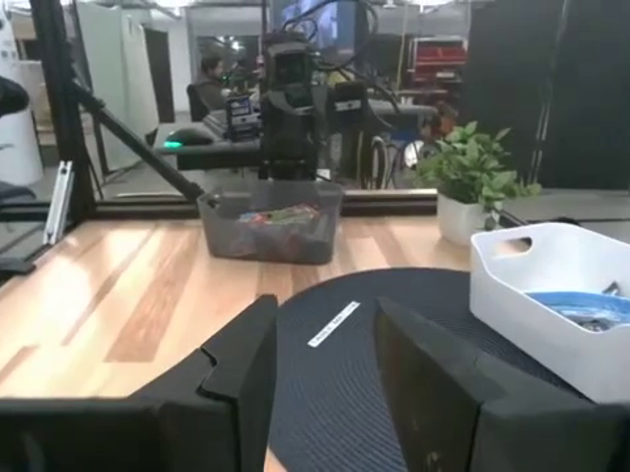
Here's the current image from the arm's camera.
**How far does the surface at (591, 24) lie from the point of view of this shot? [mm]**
3492mm, roughly.

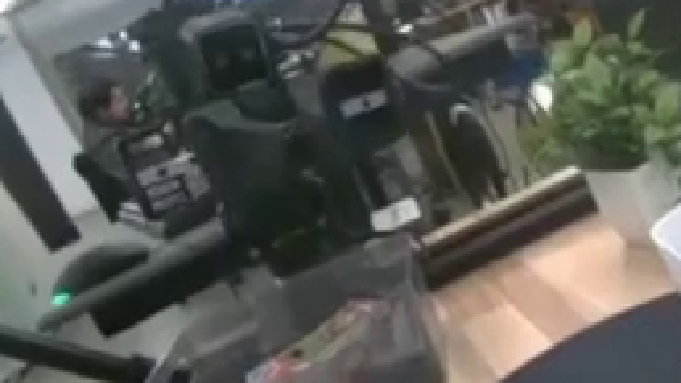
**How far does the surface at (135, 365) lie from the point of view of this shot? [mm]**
763mm, roughly.

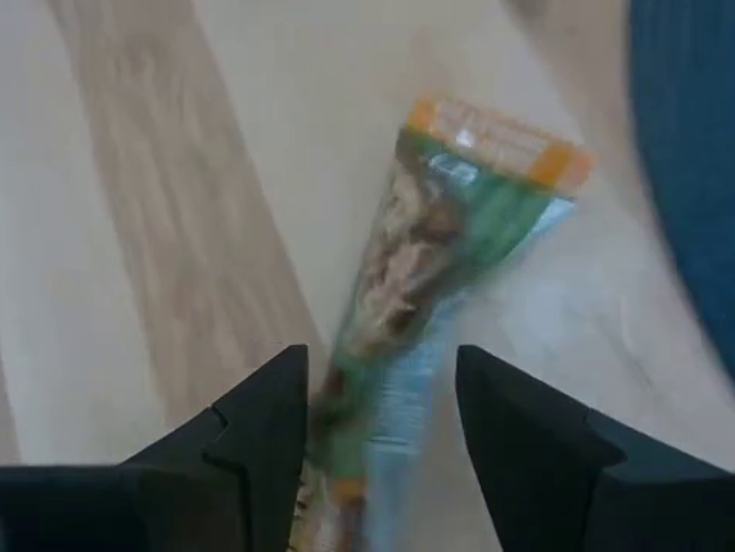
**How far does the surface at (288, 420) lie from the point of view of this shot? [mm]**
82mm, roughly.

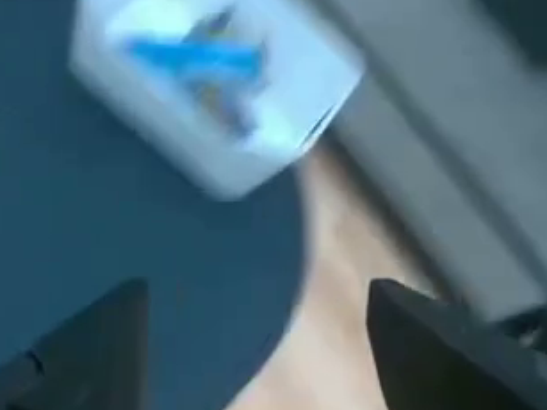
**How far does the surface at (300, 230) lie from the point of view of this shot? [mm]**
472mm, roughly.

